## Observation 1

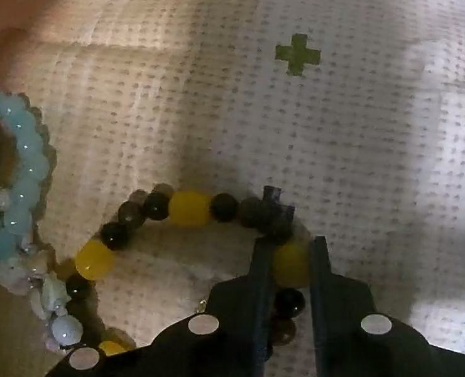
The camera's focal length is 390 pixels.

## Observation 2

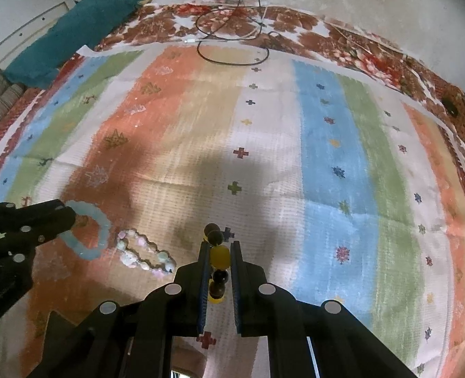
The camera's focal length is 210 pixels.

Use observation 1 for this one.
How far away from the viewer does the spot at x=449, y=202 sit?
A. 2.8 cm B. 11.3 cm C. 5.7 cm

B

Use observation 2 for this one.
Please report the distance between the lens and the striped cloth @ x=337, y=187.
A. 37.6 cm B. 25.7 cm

B

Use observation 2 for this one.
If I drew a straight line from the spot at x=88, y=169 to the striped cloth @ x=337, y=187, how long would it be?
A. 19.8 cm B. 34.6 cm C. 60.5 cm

B

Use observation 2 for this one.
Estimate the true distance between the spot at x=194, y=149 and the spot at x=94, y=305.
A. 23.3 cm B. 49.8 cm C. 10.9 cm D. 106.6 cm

A

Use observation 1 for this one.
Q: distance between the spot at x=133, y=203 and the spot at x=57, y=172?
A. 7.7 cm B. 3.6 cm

B

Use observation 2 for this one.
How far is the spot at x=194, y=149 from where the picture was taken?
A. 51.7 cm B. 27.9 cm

B

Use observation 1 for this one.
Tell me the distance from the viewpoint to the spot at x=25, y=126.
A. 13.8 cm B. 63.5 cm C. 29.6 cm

A

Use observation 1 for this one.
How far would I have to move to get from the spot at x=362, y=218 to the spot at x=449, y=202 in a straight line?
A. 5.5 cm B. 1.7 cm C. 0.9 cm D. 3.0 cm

D

